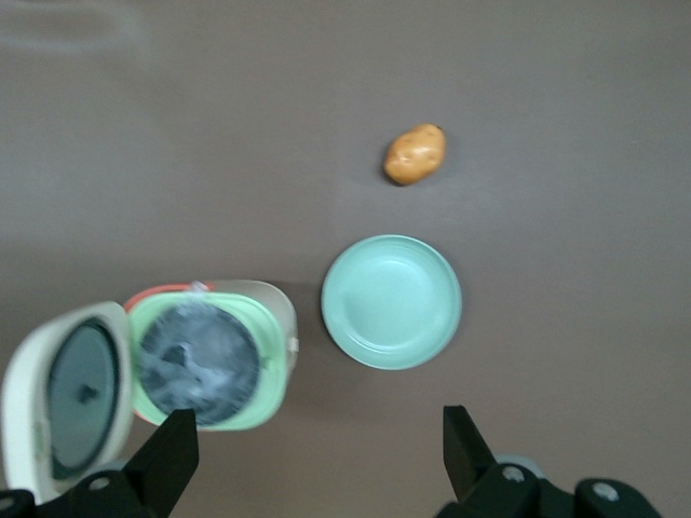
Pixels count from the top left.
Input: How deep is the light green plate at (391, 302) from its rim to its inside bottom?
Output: ~0.7 inches.
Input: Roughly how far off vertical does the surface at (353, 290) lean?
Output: ~87 deg.
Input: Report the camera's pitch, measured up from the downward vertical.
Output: ~5 deg.
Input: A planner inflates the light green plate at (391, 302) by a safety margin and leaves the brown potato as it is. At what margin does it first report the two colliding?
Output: ~2.9 inches.
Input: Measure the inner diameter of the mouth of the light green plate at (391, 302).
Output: ~7.4 inches.
